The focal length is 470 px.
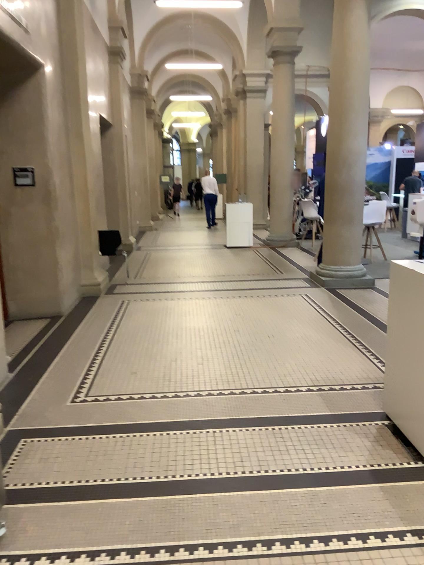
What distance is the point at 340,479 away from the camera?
2309 millimetres

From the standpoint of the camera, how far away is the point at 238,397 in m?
3.23

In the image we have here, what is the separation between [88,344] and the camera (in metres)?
4.26

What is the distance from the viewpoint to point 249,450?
2594 mm

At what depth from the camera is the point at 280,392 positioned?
10.8 feet

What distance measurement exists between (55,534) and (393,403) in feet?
6.43

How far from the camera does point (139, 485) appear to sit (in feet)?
7.58

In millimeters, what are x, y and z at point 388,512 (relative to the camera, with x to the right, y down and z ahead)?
(793, 1054, 2096)

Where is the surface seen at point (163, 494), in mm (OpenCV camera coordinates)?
(-228, 1044, 2246)

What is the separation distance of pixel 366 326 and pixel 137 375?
7.40 feet

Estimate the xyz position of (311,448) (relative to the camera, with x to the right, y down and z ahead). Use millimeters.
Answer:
(557, 954, 2604)

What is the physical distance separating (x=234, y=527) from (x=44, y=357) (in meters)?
2.52

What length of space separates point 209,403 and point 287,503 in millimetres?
1063

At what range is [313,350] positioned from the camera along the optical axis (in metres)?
4.02

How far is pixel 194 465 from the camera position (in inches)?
96.7

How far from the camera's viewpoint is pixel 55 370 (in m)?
3.71

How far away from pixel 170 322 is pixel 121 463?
243cm
